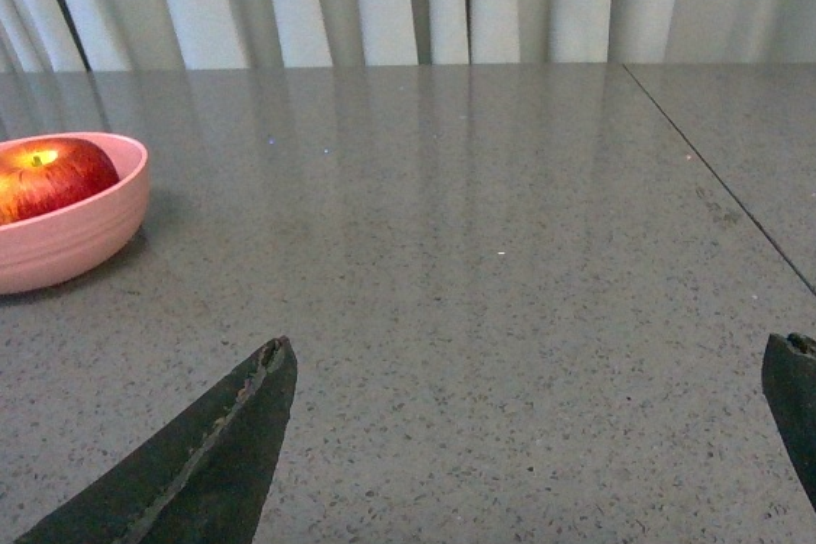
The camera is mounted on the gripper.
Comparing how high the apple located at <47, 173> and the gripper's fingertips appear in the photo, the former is higher.
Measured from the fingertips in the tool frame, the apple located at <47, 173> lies 9.9 inches left, 2.9 inches down and 8.8 inches forward.
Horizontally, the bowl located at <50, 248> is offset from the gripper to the left.
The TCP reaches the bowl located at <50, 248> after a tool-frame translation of 8.7 inches left, 3.5 inches down and 6.7 inches forward.
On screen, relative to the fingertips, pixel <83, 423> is lower.
